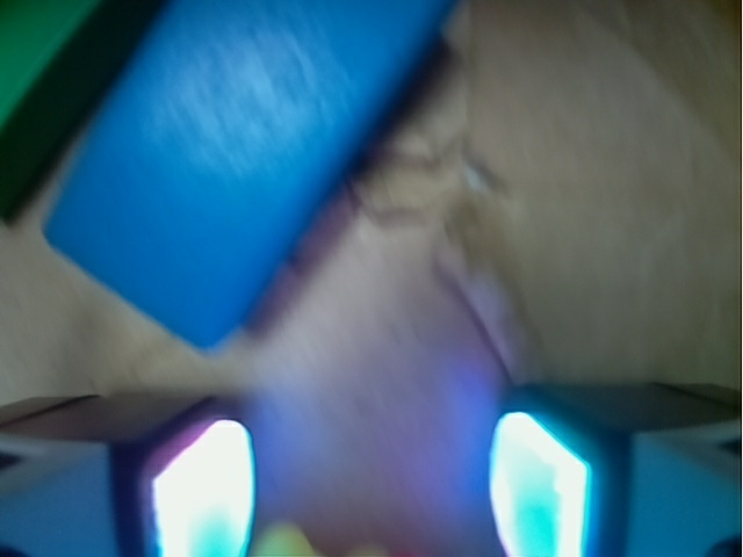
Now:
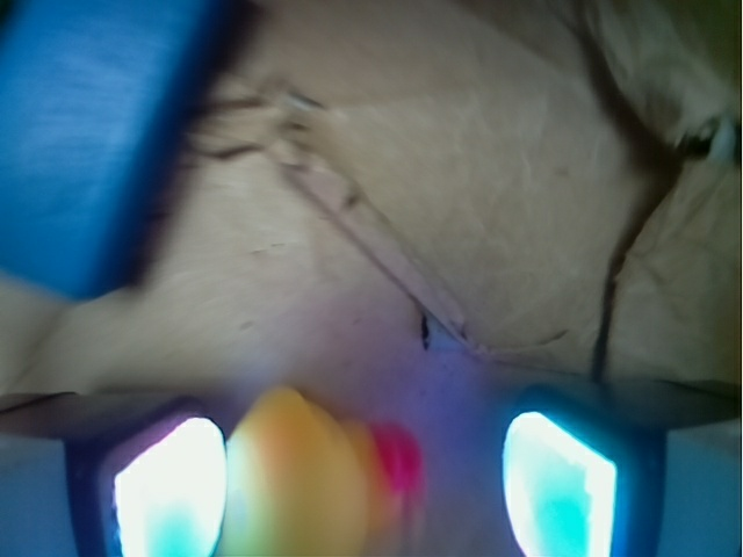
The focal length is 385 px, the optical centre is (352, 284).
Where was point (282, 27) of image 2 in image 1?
[481, 86]
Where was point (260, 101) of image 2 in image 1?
[439, 165]
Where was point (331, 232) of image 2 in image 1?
[475, 330]
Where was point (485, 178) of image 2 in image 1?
[666, 314]
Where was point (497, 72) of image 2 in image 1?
[709, 195]
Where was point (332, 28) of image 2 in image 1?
[537, 100]
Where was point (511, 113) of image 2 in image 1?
[713, 246]
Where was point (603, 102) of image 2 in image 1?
out of view
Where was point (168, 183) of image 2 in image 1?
[316, 231]
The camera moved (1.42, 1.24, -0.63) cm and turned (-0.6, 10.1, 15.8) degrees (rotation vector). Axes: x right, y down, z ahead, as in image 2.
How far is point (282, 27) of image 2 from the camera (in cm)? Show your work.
Same point in image 1: (481, 86)
Lens distortion: too large to triangulate
Depth by eye: about 7.2 cm
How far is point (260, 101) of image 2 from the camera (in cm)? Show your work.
Same point in image 1: (439, 165)
Lens distortion: small
With the camera's turn undone = (439, 165) rotated by (0.6, -10.1, -15.8) degrees = (335, 153)
Shift in x = 335 - 260 = 75 px
Pixels from centre = 335 - 352 = -17 px
Depth = (focal length * move right - pixels from centre * move ahead) / shift = (385 * 1.42 - (-17) * (-0.63)) / 75 = (546.7 - 10.71) / 75 = 535.99 / 75 = 7.1 cm
